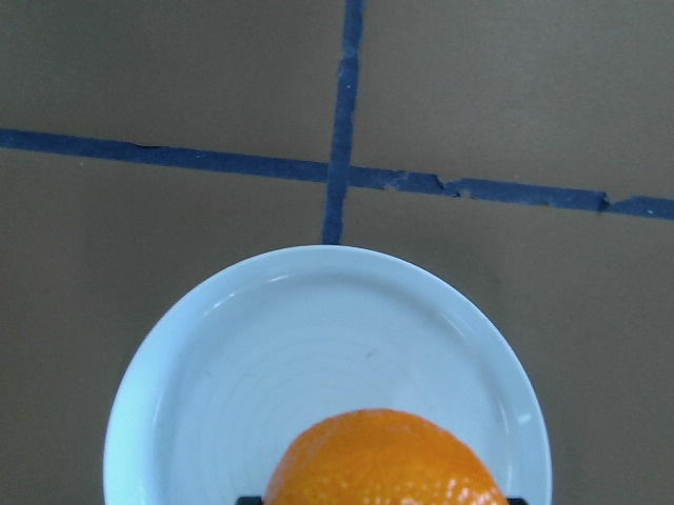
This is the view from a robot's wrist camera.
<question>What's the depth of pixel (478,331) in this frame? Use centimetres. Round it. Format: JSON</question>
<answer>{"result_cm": 21}</answer>
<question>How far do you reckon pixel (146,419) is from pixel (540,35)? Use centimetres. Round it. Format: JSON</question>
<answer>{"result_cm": 26}</answer>
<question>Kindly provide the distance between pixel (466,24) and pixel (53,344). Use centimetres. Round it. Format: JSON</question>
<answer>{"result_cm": 25}</answer>
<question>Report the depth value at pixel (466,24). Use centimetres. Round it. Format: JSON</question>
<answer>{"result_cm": 24}</answer>
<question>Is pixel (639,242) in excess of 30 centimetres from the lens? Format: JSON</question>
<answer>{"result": false}</answer>
